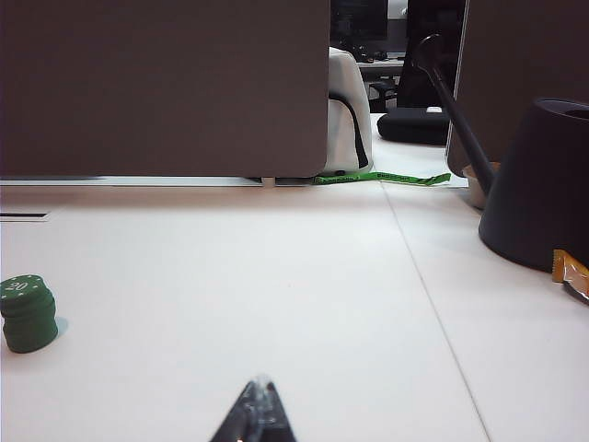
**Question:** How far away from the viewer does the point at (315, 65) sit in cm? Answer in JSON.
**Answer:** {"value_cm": 64.6}

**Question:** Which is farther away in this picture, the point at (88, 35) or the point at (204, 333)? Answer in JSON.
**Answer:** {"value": "point at (88, 35)"}

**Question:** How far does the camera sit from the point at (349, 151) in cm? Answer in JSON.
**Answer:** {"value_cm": 76.1}

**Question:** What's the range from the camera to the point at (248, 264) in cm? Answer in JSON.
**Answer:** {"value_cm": 49.3}

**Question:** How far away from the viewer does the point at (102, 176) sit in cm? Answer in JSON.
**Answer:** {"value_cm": 73.1}

